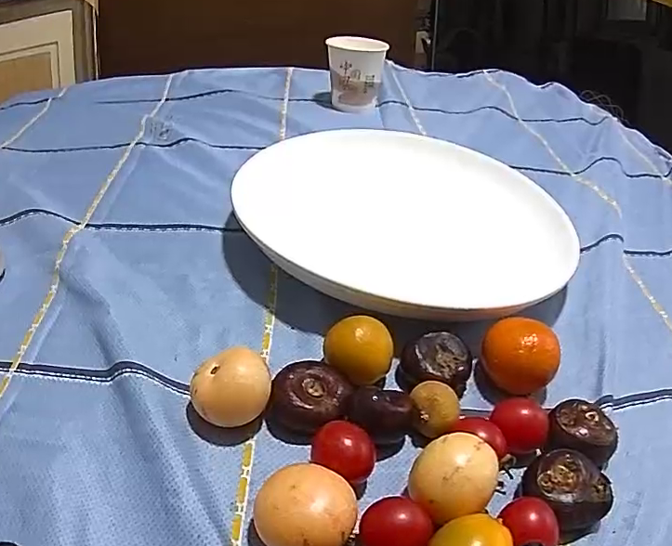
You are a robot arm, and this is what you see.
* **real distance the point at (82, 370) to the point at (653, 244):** 492 millimetres
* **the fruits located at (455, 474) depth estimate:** 224 millimetres
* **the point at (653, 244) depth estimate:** 486 millimetres
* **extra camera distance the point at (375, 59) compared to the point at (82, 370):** 338 millimetres
